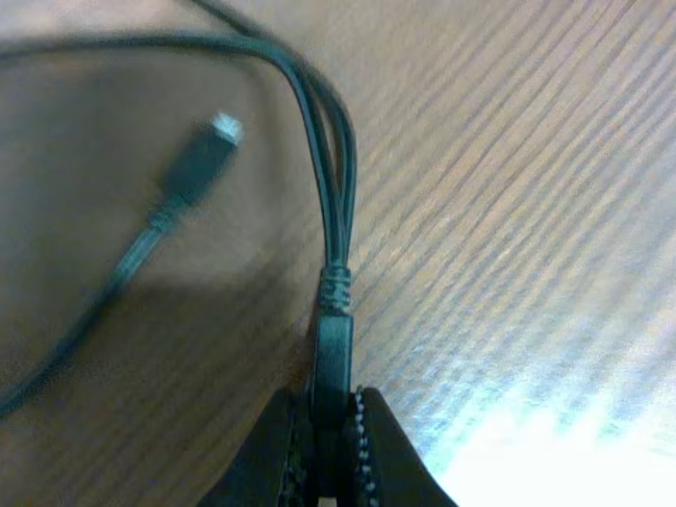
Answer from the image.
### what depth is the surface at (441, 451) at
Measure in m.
0.114 metres

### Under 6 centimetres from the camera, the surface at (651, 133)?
No

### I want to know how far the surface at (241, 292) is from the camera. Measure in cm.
11.9 centimetres

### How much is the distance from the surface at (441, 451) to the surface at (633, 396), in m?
0.053 metres

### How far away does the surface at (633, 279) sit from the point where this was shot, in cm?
12.6 centimetres

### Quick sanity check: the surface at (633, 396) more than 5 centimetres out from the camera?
Yes

